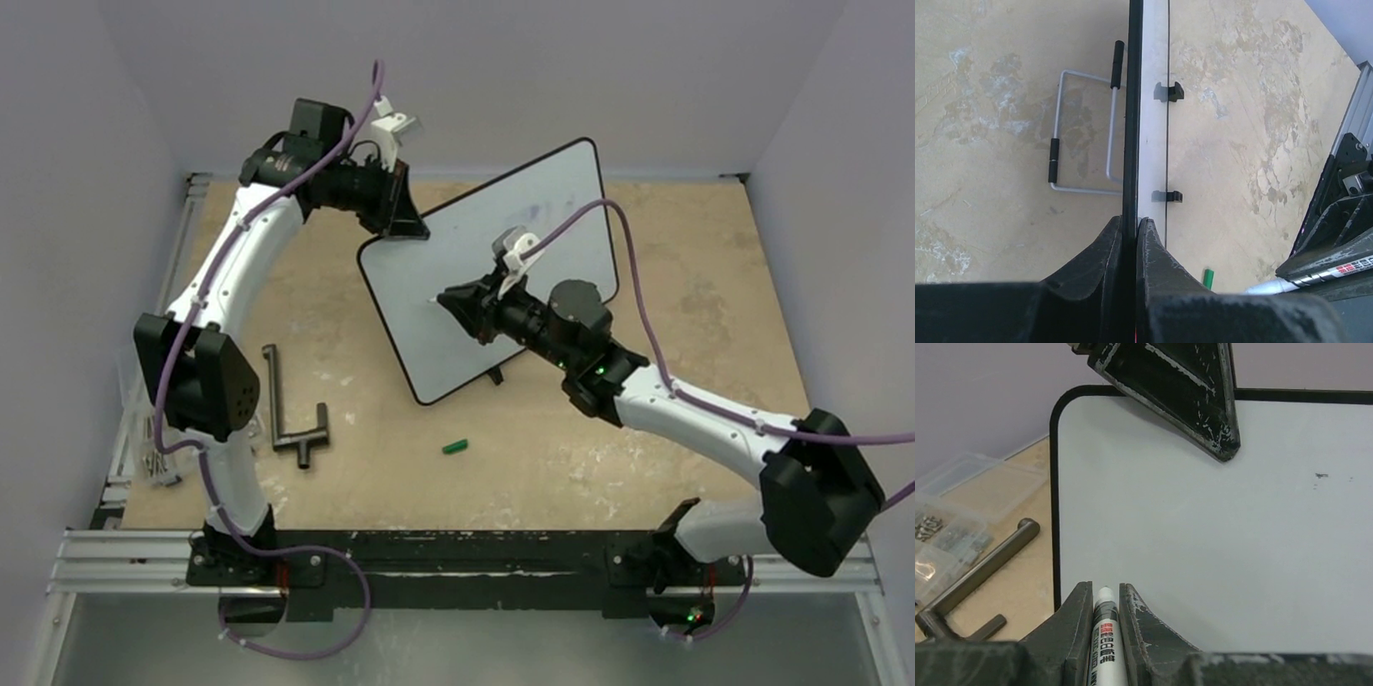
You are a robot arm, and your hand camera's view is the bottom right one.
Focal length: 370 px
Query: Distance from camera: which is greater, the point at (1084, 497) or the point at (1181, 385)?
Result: point at (1084, 497)
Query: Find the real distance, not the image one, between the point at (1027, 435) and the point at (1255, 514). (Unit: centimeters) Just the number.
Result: 61.7
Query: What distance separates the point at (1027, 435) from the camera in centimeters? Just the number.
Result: 72.3
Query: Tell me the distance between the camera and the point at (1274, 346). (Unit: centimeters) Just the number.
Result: 57.6
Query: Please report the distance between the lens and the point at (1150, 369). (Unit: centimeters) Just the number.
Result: 18.5
